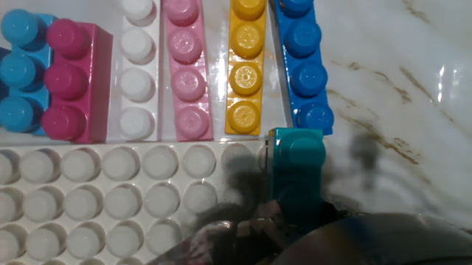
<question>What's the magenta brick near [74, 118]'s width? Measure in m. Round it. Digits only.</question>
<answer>0.06</answer>
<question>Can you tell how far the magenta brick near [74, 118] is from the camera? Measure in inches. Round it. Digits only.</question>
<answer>10</answer>
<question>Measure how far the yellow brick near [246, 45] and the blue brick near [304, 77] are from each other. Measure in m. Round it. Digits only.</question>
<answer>0.05</answer>
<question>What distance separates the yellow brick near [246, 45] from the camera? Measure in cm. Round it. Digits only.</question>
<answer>27</answer>
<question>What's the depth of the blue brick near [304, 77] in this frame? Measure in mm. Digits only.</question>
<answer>252</answer>
